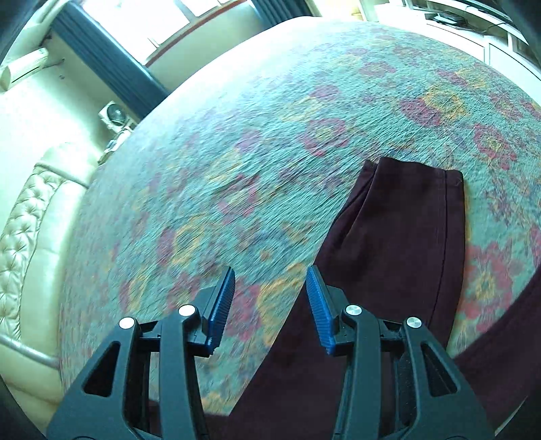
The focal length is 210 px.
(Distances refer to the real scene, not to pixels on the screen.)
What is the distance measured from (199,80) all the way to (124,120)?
1802mm

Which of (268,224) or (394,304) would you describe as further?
(268,224)

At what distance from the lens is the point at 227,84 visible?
1.840ft

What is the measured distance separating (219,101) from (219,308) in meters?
0.573

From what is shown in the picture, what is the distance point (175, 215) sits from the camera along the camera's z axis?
0.357 m

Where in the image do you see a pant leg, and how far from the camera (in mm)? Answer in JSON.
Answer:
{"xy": [406, 237], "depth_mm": 160}

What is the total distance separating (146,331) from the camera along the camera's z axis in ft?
0.218

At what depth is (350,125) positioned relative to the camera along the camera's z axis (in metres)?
0.249

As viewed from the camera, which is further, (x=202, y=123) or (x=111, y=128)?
(x=111, y=128)

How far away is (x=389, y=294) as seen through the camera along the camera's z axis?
14.8cm

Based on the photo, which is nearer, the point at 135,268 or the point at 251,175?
the point at 251,175

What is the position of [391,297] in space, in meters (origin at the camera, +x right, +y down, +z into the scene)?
(0.104, 0.067, 0.146)

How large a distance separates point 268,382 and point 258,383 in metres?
0.012

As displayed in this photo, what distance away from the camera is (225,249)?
0.261 metres

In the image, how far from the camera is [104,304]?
1.258 feet

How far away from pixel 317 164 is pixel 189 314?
223mm

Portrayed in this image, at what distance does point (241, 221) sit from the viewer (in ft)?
0.880

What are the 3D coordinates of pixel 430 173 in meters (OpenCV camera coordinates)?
(0.170, -0.047, 0.168)
